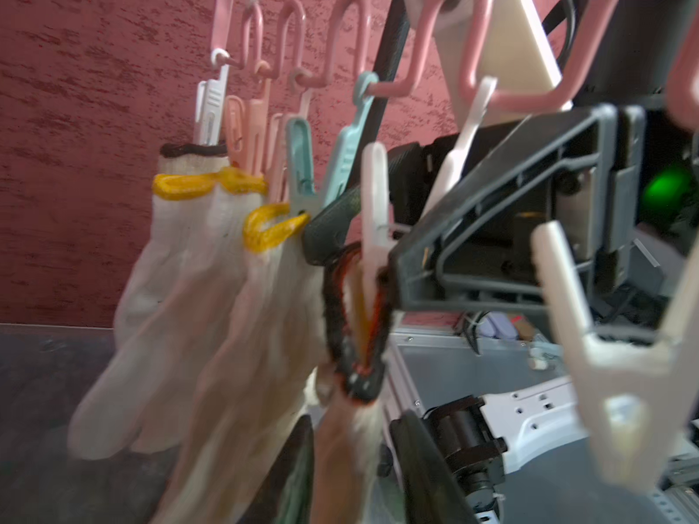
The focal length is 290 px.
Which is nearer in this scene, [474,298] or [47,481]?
[474,298]

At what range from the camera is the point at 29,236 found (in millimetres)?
417

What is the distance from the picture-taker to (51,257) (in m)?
0.44

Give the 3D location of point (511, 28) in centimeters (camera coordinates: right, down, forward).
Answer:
(6.2, -8.4, 11.0)

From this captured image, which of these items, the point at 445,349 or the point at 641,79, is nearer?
the point at 641,79

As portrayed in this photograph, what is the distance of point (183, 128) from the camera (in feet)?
1.27

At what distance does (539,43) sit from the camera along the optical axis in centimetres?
11.0

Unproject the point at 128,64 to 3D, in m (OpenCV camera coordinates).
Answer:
(-0.255, -0.214, 0.346)

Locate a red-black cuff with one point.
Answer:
(335, 317)

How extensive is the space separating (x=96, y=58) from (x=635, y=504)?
38.13 inches

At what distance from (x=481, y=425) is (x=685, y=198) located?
257 millimetres

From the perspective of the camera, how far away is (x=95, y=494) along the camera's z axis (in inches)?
12.08

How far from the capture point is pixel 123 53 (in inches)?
13.38

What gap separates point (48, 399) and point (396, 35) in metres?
0.52

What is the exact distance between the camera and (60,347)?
417 mm

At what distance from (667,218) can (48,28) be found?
1.861 feet

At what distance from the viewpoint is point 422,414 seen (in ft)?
1.62

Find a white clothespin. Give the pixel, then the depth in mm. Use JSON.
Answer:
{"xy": [372, 204], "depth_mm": 89}

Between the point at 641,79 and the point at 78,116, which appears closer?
the point at 641,79
